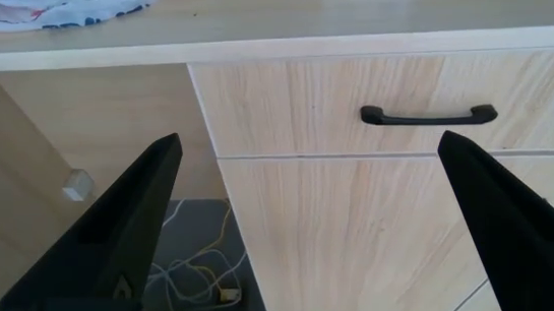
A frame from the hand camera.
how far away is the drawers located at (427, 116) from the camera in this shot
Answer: Close to 34.4 cm.
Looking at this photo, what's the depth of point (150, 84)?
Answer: Roughly 90.0 cm.
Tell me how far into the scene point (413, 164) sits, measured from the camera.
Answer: Close to 40.6 cm.
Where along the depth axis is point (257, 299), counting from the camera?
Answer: Its depth is about 105.2 cm.
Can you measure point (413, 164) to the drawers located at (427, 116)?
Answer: Approximately 8.1 cm.
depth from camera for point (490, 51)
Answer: The depth is 28.1 cm.
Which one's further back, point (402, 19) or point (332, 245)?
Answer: Point (332, 245) is deeper.
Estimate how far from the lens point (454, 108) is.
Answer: Around 33.4 cm.
